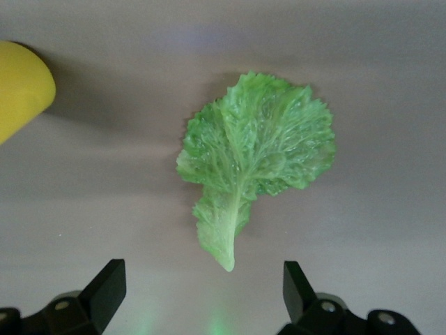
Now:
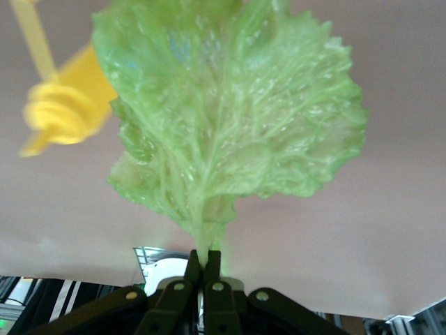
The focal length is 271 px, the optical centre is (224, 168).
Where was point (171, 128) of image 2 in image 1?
moved
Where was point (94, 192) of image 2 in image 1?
[39, 288]
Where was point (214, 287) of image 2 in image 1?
on the gripper
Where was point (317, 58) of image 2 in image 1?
moved
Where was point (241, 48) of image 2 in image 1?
moved
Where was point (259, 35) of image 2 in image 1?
moved
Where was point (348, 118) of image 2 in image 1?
moved
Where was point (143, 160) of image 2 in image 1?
moved
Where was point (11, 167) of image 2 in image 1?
out of view
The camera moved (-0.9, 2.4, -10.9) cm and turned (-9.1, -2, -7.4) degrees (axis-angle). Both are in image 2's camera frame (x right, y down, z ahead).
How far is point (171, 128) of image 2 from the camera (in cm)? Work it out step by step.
In image 1: it moved, so can't triangulate
Depth by eye ~ 11.7 cm
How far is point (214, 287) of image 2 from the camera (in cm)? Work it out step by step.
In image 1: it moves with the camera, so can't triangulate
Depth by eye ~ 11.6 cm
